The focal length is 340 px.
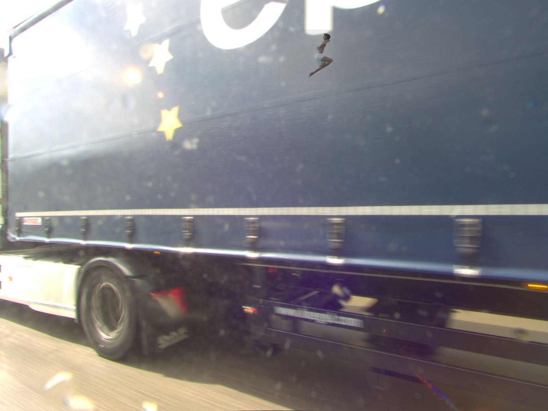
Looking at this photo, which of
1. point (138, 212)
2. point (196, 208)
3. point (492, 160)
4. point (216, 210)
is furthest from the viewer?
point (138, 212)

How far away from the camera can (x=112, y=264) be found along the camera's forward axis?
3.75 metres

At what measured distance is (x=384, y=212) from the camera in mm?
1920

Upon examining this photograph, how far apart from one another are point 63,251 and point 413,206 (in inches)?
195

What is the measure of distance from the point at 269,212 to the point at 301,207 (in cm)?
25

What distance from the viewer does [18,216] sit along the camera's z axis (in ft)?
15.1

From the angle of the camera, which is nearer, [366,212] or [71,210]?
[366,212]

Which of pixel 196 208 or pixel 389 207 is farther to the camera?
pixel 196 208

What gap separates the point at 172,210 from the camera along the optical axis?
2.91m

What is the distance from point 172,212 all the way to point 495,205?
2339 mm

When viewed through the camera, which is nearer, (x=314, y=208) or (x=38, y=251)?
(x=314, y=208)

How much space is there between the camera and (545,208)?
1.56m

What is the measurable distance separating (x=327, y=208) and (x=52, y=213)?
359 centimetres

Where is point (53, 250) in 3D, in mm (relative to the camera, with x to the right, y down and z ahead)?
(-3379, 670, 5131)

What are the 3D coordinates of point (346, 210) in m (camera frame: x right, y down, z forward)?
(0.44, 0.03, 2.01)

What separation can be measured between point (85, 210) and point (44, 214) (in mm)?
987

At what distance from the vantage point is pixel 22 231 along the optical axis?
4.86m

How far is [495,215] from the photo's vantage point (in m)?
1.65

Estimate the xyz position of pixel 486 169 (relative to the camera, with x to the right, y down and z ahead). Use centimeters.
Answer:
(107, -17, 170)

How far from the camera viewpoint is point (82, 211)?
12.0 ft

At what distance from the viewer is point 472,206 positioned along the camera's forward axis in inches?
66.6

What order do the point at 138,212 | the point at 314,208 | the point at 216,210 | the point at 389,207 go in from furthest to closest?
the point at 138,212 → the point at 216,210 → the point at 314,208 → the point at 389,207

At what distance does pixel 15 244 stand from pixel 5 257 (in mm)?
513
